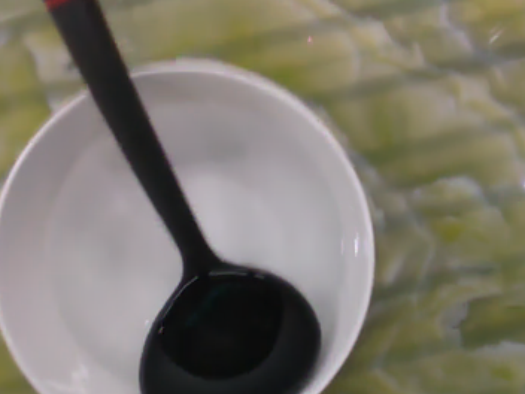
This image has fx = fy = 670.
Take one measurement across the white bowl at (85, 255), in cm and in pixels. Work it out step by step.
Real span ≈ 18.4 cm
Edge pixels: (2, 331), (361, 190)
Span in pixels = sqrt((361 - 2)^2 + (331 - 190)^2) = 386 px
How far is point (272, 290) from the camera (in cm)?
35.8
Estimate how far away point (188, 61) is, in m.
0.40
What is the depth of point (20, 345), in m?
0.33
